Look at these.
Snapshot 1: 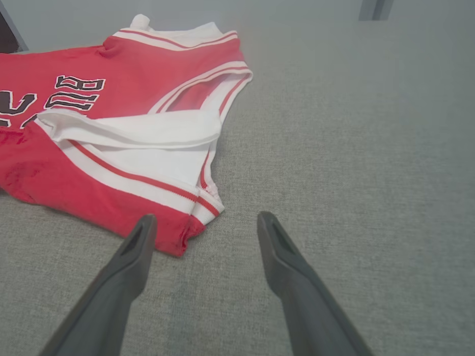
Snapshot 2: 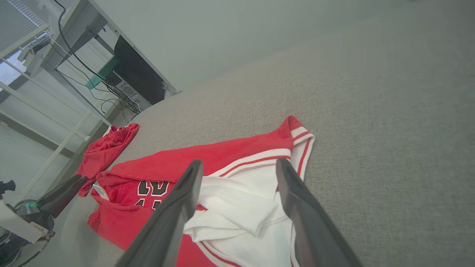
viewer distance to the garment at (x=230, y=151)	253 mm
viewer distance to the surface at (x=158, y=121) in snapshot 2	482 mm
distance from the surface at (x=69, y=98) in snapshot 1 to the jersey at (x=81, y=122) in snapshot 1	94 mm
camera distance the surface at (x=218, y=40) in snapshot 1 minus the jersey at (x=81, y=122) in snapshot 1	116 mm
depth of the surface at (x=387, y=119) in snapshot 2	182 mm
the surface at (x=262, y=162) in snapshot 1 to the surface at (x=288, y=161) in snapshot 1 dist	17 mm
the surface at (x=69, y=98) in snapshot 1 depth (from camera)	224 mm
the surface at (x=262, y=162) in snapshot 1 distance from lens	172 mm
